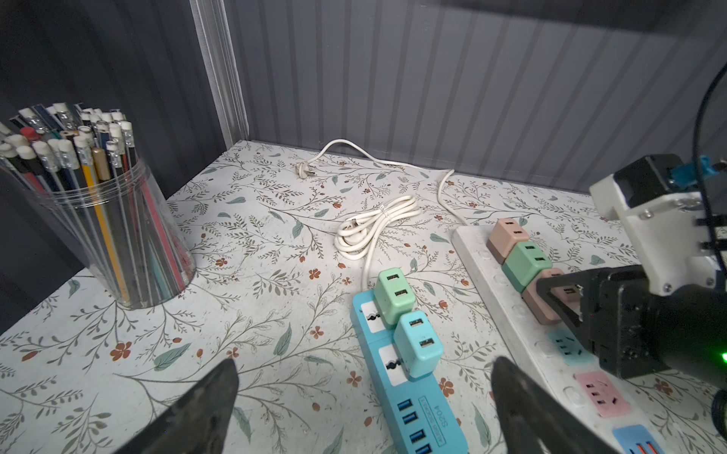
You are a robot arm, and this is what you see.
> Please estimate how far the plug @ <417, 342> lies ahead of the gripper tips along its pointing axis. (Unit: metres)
0.087 meters
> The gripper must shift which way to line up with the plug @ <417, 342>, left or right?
right
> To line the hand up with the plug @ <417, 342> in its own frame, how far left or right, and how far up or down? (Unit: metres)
right: 0.047 meters; down: 0.088 meters
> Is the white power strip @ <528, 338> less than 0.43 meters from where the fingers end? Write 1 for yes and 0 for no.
1
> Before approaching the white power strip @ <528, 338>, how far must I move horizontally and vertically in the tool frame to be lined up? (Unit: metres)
right: 0.179 meters; down: 0.134 meters
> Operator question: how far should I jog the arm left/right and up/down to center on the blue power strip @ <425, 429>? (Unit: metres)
right: 0.051 meters; down: 0.143 meters
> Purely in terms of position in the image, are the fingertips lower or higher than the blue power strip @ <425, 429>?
higher
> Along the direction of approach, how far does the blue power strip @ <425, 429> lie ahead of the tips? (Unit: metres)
0.054 meters
